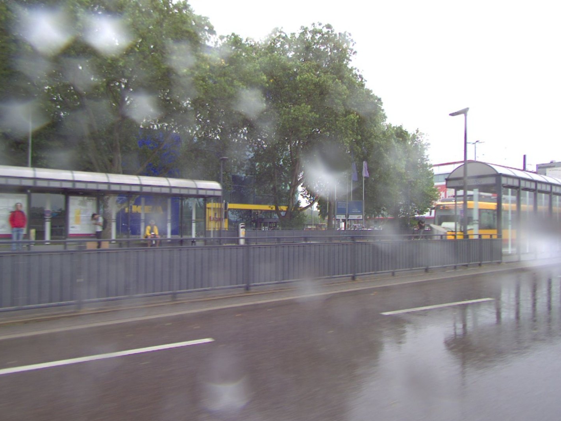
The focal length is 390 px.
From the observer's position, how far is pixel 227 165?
3306 centimetres

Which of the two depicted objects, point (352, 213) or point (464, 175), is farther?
point (352, 213)

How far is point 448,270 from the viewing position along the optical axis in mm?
10256

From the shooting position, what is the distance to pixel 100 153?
28.3 meters

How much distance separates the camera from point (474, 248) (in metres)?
12.3

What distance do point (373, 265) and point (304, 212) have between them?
31720mm

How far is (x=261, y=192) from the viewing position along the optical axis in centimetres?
4277

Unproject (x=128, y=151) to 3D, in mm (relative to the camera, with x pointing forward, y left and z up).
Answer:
(39020, 15750, 5951)

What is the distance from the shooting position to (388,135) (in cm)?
3969

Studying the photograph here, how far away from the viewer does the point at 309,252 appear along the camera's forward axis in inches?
311

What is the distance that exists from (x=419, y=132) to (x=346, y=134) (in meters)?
28.1

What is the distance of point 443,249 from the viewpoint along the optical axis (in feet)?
36.7

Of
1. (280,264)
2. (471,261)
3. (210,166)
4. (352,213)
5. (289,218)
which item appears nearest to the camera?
(280,264)

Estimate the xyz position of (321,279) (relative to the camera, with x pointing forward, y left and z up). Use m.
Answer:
(8.16, -0.84, -1.37)

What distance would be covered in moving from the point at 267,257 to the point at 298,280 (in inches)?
37.0

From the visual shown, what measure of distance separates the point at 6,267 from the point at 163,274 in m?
2.14

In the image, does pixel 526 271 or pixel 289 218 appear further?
pixel 289 218

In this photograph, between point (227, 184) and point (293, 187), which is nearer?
point (227, 184)

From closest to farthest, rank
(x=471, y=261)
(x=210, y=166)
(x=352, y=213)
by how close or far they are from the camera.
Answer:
(x=471, y=261), (x=210, y=166), (x=352, y=213)

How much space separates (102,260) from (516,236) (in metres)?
13.8

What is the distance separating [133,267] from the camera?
562 centimetres

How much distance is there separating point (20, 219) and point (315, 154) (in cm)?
3005

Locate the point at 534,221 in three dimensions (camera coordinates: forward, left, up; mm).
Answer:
(15334, -9381, -385)
